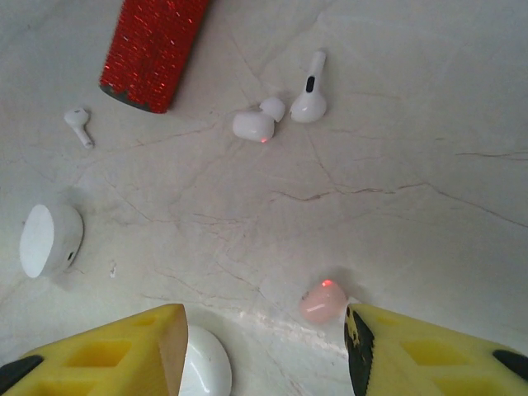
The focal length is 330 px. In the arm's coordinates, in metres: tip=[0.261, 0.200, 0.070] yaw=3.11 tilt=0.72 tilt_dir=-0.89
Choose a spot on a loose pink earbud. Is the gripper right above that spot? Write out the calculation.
Loose pink earbud: pixel (323, 300)
Going straight down, the gripper lands at: (326, 286)
Error right in the image ≈ -0.001 m
Error up in the image ≈ -0.005 m
Image right, in the arm's axes = (cos(yaw), sin(yaw)) = (cos(3.11), sin(3.11)) = (-1.000, 0.032)
Image up, in the arm's axes = (-sin(yaw), cos(yaw)) = (-0.032, -1.000)
Move = error right × image right + error up × image up = -0.001 × (-1.000, 0.032) + (-0.005) × (-0.032, -1.000) = (0.001, 0.005) m
Goal = tip + move = (0.261, 0.200) + (0.001, 0.005) = (0.262, 0.205) m
Length of the move = √(0.001² + 0.005²) = 0.005 m
Lined up (within 0.02 m)? 0.005 < 0.02, so yes
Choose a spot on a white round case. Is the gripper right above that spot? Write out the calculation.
White round case: pixel (202, 363)
Going straight down, the gripper lands at: (326, 286)
Error right in the image ≈ -0.063 m
Error up in the image ≈ -0.042 m
Image right, in the arm's axes = (cos(yaw), sin(yaw)) = (cos(3.11), sin(3.11)) = (-1.000, 0.032)
Image up, in the arm's axes = (-sin(yaw), cos(yaw)) = (-0.032, -1.000)
Move = error right × image right + error up × image up = -0.063 × (-1.000, 0.032) + (-0.042) × (-0.032, -1.000) = (0.064, 0.040) m
Goal = tip + move = (0.261, 0.200) + (0.064, 0.040) = (0.325, 0.240) m
Length of the move = √(0.064² + 0.040²) = 0.075 m
Lined up (within 0.02 m)? 0.075 ≥ 0.02, so no
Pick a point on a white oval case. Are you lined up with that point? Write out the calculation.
White oval case: pixel (49, 239)
Going straight down, the gripper lands at: (326, 286)
Error right in the image ≈ -0.195 m
Error up in the image ≈ 0.018 m
Image right, in the arm's axes = (cos(yaw), sin(yaw)) = (cos(3.11), sin(3.11)) = (-1.000, 0.032)
Image up, in the arm's axes = (-sin(yaw), cos(yaw)) = (-0.032, -1.000)
Move = error right × image right + error up × image up = -0.195 × (-1.000, 0.032) + 0.018 × (-0.032, -1.000) = (0.194, -0.024) m
Goal = tip + move = (0.261, 0.200) + (0.194, -0.024) = (0.455, 0.176) m
Length of the move = √(0.194² + (-0.024)²) = 0.195 m
Lined up (within 0.02 m)? 0.195 ≥ 0.02, so no
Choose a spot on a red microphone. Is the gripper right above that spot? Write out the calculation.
Red microphone: pixel (153, 49)
Going straight down, the gripper lands at: (326, 286)
Error right in the image ≈ -0.080 m
Error up in the image ≈ 0.118 m
Image right, in the arm's axes = (cos(yaw), sin(yaw)) = (cos(3.11), sin(3.11)) = (-1.000, 0.032)
Image up, in the arm's axes = (-sin(yaw), cos(yaw)) = (-0.032, -1.000)
Move = error right × image right + error up × image up = -0.080 × (-1.000, 0.032) + 0.118 × (-0.032, -1.000) = (0.076, -0.121) m
Goal = tip + move = (0.261, 0.200) + (0.076, -0.121) = (0.337, 0.079) m
Length of the move = √(0.076² + (-0.121)²) = 0.143 m
Lined up (within 0.02 m)? 0.143 ≥ 0.02, so no
